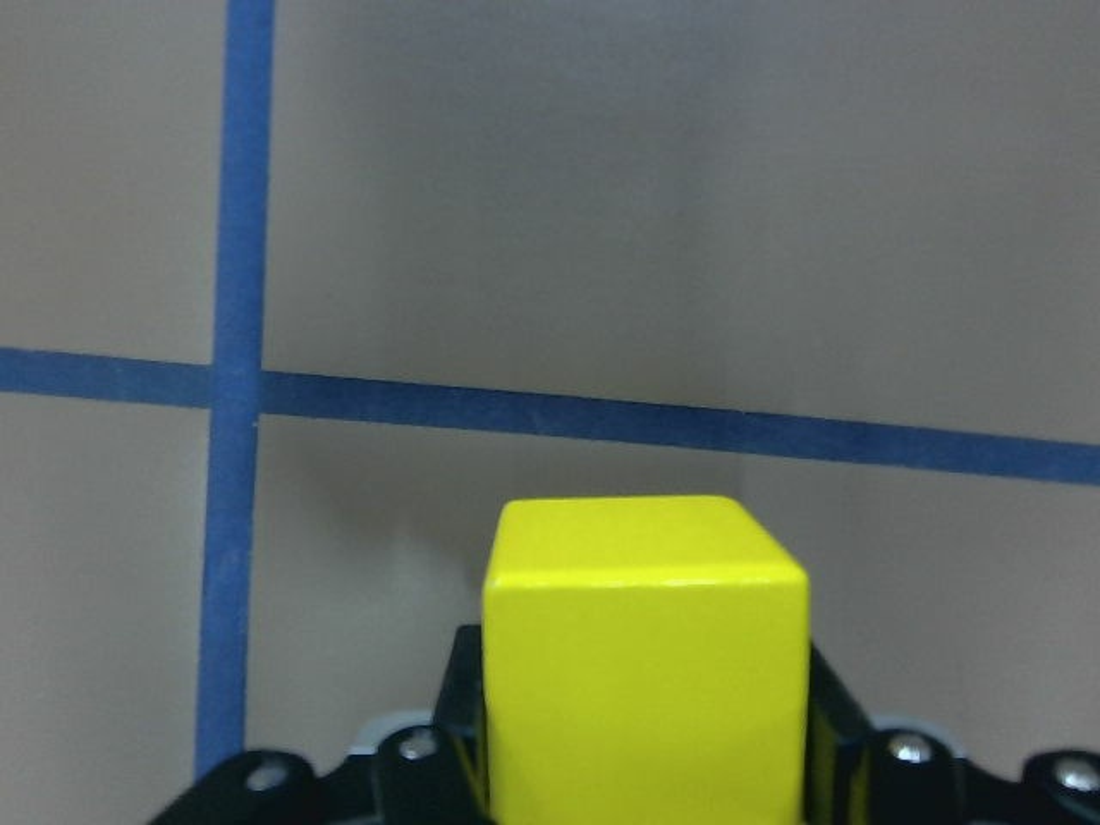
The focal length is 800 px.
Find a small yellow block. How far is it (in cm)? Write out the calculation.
Pixel: (647, 619)
Opposite edges: (485, 660), (806, 660)
Span in pixels = 806 - 485 = 321 px
Physical span ≈ 5.1 cm
Distance = focal length · physical span / span in pixels = 800 · 5.1 / 321 = 12.7 cm
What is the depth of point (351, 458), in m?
0.191
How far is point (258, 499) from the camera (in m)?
0.192
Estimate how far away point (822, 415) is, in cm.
19.4
